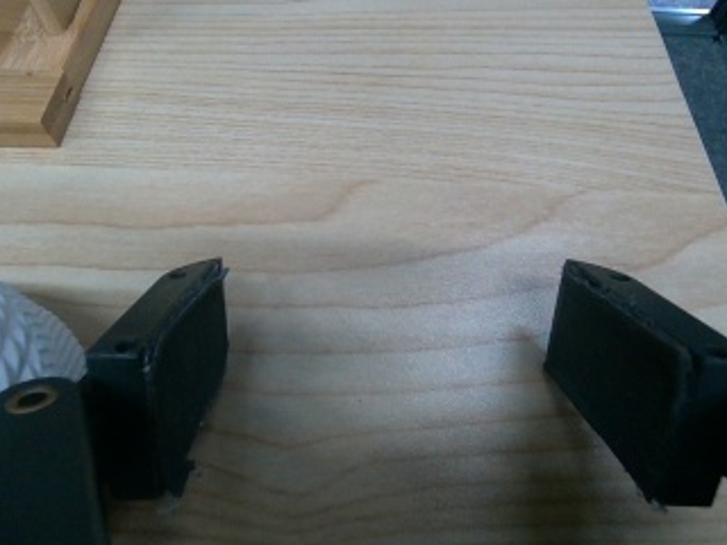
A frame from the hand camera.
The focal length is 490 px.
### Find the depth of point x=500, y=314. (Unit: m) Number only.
0.112

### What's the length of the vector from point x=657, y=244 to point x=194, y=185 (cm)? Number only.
11.7

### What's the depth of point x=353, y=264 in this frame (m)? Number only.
0.116

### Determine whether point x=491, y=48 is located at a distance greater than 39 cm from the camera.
no

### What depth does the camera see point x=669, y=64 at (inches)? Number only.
6.2

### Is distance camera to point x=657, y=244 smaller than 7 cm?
no

